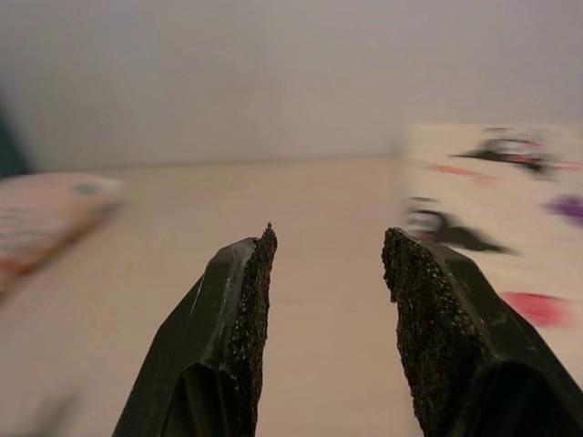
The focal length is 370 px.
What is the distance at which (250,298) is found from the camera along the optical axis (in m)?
0.074

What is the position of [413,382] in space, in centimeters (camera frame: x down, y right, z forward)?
(3.7, 2.7, 8.2)

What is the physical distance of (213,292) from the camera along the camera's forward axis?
71 mm

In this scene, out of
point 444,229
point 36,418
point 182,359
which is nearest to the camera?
point 182,359

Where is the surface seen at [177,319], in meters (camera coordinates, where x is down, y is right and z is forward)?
(0.019, -0.021, 0.068)

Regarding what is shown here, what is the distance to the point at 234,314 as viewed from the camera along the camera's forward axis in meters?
0.067

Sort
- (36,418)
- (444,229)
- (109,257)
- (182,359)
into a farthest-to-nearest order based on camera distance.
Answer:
(109,257)
(444,229)
(36,418)
(182,359)

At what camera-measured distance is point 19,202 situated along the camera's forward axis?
0.798 m

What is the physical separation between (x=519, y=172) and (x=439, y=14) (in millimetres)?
428

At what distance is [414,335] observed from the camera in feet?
0.270

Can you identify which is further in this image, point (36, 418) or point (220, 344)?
point (36, 418)

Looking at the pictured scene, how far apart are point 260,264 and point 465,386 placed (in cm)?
4.7

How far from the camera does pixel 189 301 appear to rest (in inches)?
2.79

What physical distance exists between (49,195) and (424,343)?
0.955 meters

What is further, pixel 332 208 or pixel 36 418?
pixel 332 208

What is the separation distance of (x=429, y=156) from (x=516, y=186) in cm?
21.8

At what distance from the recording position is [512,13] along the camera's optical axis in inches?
34.51

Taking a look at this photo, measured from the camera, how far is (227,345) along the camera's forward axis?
0.062m

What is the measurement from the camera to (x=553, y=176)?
2.631 feet

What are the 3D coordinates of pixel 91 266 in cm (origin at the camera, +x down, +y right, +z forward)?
(10.9, -42.9, 79.3)

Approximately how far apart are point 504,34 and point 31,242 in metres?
1.193

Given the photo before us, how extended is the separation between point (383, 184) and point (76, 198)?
2.415 ft

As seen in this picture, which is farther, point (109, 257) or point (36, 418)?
point (109, 257)
